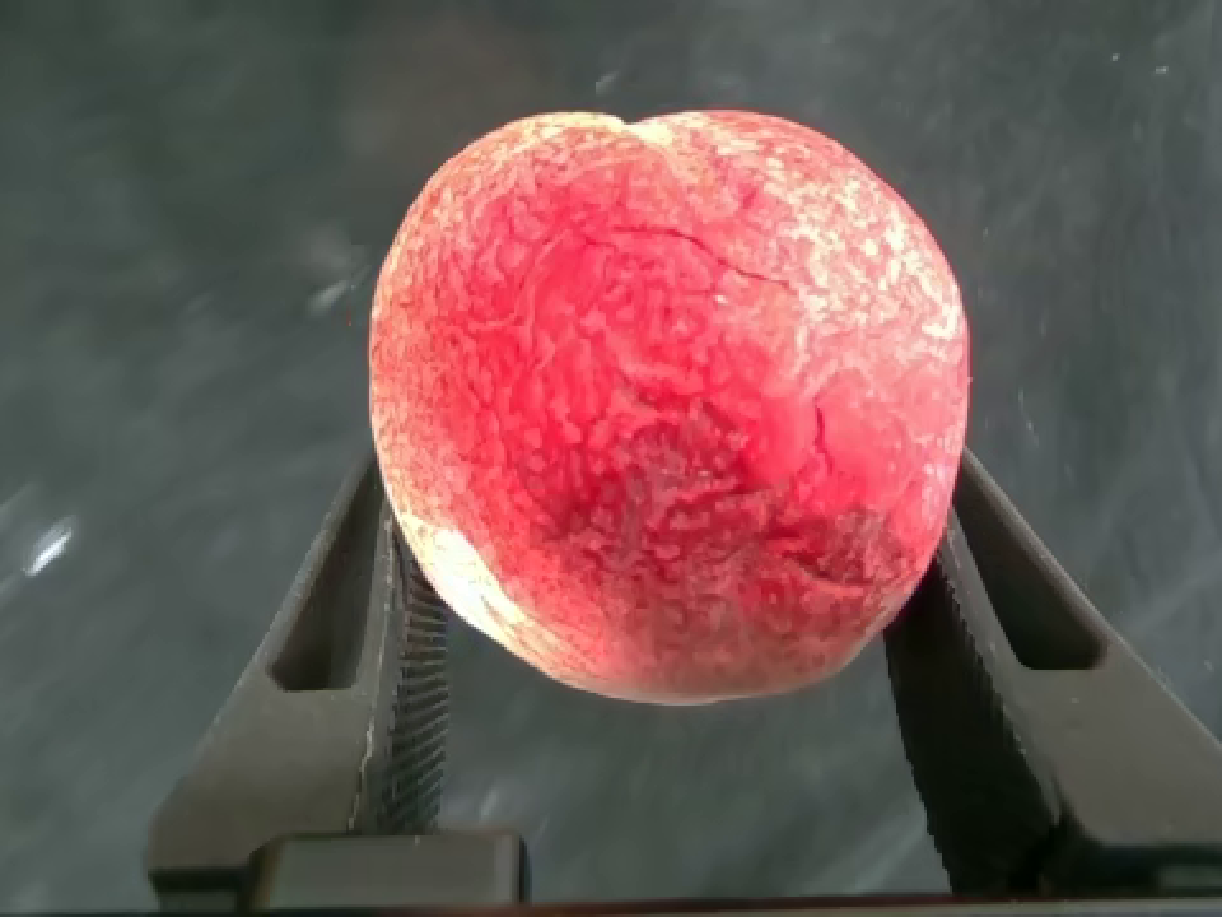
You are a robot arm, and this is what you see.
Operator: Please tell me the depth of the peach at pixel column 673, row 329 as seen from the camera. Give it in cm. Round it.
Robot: 7
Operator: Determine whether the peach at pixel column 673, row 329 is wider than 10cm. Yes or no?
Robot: No
